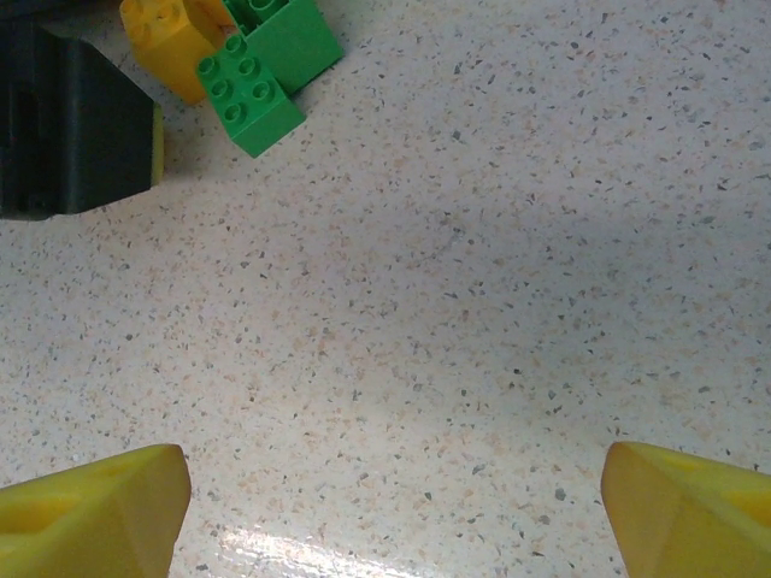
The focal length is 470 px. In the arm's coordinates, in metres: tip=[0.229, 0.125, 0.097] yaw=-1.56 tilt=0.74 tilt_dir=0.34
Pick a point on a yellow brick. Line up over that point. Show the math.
Yellow brick: pixel (172, 35)
Where the gripper would land: (461, 439)
Offset right in the picture ≈ -0.114 m
Offset up in the picture ≈ 0.172 m
Picture right, in the arm's axes = (cos(yaw), sin(yaw)) = (cos(-1.56), sin(-1.56)) = (0.011, -1.000)
Picture up, in the arm's axes = (-sin(yaw), cos(yaw)) = (1.000, 0.011)
Move = offset right × picture right + offset up × picture up = -0.114 × (0.011, -1.000) + 0.172 × (1.000, 0.011) = (0.171, 0.116) m
Target = tip + move = (0.229, 0.125) + (0.171, 0.116) = (0.400, 0.241) m
Length of the move = √(0.171² + 0.116²) = 0.207 m
Lined up to begin with (within 0.02 m)? 0.207 ≥ 0.02, so no
